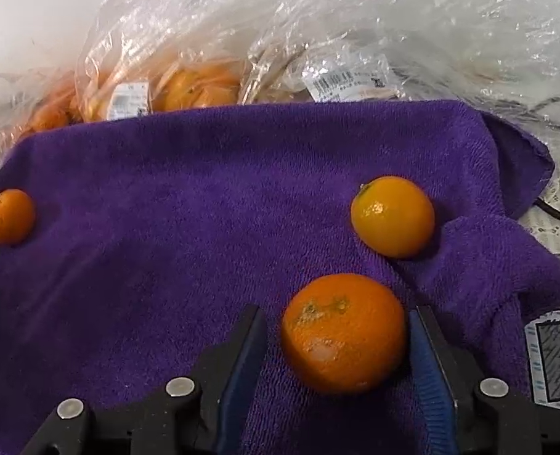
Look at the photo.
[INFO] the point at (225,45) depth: 0.281 meters
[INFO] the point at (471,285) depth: 0.109 meters
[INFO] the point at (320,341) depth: 0.102 meters
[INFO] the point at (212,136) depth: 0.217 meters
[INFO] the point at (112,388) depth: 0.138 meters
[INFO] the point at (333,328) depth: 0.101 meters
